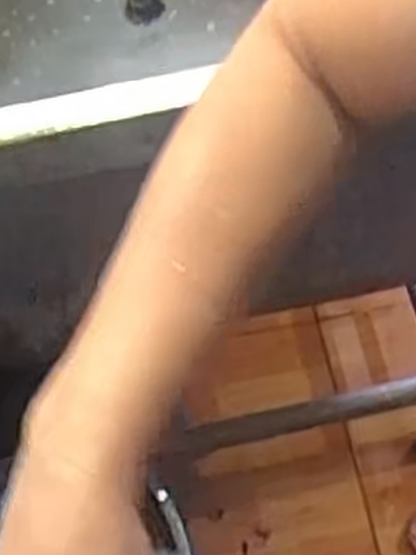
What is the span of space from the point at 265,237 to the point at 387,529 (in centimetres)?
110.1

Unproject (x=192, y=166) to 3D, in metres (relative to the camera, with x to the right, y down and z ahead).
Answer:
(-0.007, -0.047, 0.402)

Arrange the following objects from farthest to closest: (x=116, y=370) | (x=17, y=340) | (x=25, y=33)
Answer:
1. (x=25, y=33)
2. (x=17, y=340)
3. (x=116, y=370)

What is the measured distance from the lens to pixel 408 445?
1.467 m

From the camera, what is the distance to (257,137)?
391 mm

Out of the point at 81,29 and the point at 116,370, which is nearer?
the point at 116,370

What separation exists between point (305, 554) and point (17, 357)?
1.996 ft

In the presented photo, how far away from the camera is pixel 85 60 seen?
1.215 metres

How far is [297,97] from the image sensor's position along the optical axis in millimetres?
390

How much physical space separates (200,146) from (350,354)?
3.893 ft

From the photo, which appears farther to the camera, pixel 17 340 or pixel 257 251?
pixel 17 340

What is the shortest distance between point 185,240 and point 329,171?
70mm

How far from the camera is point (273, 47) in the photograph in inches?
15.30

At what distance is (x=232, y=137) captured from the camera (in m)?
0.395

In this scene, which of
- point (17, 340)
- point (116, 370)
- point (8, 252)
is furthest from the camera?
point (17, 340)

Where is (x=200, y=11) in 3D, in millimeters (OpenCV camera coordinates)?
(-10, -347, 1223)

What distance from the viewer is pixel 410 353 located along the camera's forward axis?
155.4 centimetres

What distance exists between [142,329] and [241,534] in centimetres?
104.8

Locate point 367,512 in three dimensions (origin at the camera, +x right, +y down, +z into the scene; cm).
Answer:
(22.6, 32.8, 143.3)

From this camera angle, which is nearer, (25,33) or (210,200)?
(210,200)

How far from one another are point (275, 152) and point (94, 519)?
15.8 centimetres

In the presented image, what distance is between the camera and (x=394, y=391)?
1235 mm

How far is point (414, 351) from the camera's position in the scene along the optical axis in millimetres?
1552
